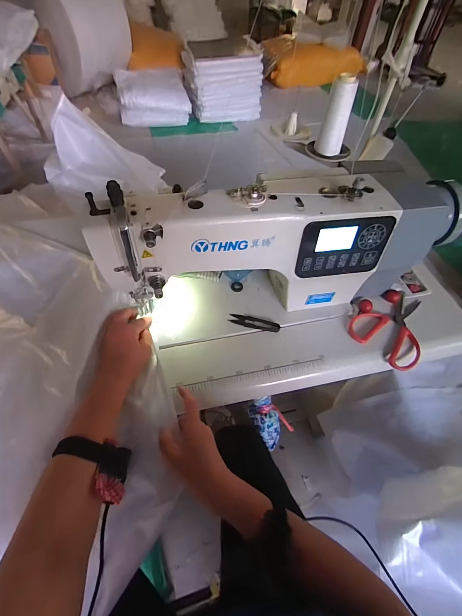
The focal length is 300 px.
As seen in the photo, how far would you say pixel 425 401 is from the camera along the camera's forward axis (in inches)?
29.10

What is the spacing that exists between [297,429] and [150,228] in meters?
1.05

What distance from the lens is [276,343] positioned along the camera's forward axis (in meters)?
0.56

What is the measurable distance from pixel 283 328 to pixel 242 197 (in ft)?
0.84

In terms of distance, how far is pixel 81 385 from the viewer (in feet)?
1.44

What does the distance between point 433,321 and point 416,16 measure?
1.985 feet

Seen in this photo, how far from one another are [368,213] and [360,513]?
2.536ft

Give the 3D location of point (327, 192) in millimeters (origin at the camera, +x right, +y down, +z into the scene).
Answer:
(151, -182, 470)

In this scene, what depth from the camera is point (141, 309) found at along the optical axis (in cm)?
58.2

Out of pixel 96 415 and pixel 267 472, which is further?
pixel 267 472

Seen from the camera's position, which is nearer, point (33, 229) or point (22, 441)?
point (22, 441)

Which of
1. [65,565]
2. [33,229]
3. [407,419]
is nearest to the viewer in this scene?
[65,565]

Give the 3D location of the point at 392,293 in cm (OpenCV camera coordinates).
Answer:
(34.2, -3.1, 63.6)

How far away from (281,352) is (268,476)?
0.29m

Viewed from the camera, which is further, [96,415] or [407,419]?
[407,419]

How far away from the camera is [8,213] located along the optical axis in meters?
1.34

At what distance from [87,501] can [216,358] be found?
26.8 cm

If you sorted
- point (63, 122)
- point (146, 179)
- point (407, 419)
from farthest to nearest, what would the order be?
point (146, 179), point (63, 122), point (407, 419)

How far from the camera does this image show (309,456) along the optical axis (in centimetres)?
113.5

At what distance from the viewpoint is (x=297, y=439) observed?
3.834ft

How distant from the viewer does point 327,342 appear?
55.8cm

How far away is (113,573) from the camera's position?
400 millimetres

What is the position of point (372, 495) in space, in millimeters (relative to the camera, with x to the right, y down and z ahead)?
(389, 518, 828)
